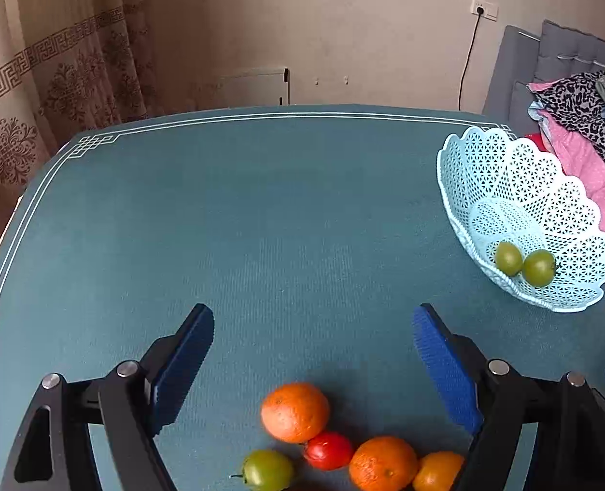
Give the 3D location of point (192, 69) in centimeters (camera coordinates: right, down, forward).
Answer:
(-49.5, -77.2, 108.2)

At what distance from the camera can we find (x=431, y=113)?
16.30 inches

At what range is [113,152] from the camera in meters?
0.33

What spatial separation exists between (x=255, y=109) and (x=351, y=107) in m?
0.14

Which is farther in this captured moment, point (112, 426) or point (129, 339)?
point (129, 339)

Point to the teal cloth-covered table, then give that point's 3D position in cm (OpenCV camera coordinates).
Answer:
(266, 213), at (-3.4, -3.0, 27.2)

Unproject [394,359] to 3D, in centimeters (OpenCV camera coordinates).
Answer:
(6.5, 8.2, 19.4)

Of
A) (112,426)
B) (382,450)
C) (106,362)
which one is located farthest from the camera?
(106,362)

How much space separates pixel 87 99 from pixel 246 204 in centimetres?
56.2

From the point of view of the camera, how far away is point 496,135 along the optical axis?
26.7 centimetres

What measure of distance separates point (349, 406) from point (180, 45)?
136.5 centimetres

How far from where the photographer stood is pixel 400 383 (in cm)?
18.3

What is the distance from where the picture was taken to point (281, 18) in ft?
3.15

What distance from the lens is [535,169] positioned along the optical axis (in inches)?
10.37

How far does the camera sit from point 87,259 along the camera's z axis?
22.7 centimetres

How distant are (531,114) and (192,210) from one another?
1.61 m

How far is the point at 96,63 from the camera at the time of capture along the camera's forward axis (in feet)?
1.79

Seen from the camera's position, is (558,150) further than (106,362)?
Yes
